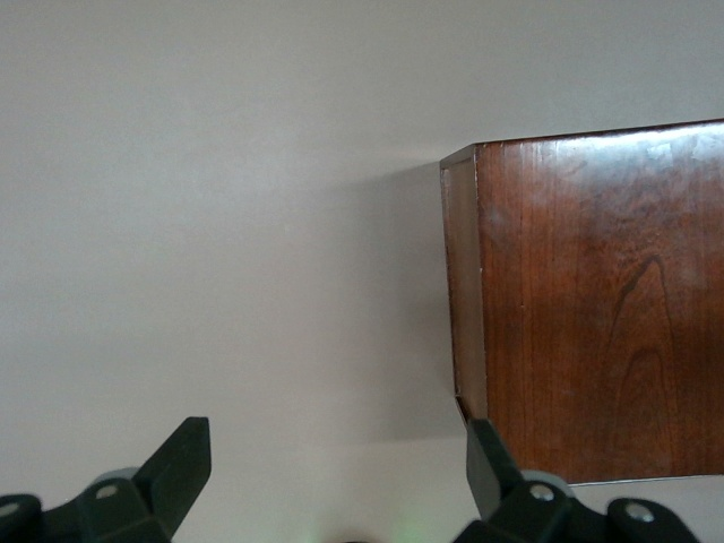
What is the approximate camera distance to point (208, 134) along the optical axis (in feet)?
1.94

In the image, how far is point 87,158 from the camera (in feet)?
1.97

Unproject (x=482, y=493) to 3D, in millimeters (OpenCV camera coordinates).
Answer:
(35, 66, 131)

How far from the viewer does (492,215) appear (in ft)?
1.29

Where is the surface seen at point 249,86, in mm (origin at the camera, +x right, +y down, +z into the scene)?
(-154, -251, 578)

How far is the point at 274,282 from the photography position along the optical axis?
0.62 meters

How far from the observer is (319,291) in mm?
625

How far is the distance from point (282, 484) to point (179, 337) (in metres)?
0.28

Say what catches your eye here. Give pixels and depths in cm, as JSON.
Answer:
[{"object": "table", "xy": [227, 227], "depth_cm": 61.2}, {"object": "mahogany box", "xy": [589, 294], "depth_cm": 40.4}]

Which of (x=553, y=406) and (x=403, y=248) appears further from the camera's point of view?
(x=403, y=248)

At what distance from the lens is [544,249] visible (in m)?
0.40

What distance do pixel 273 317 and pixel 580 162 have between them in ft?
1.44

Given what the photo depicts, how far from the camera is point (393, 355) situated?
0.64m

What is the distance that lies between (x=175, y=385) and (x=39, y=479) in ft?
0.92

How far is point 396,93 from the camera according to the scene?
57.5 centimetres

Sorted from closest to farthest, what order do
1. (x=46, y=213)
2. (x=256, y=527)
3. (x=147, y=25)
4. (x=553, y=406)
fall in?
(x=553, y=406)
(x=147, y=25)
(x=46, y=213)
(x=256, y=527)

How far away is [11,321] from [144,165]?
1.026 ft

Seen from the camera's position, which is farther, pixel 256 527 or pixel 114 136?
pixel 256 527
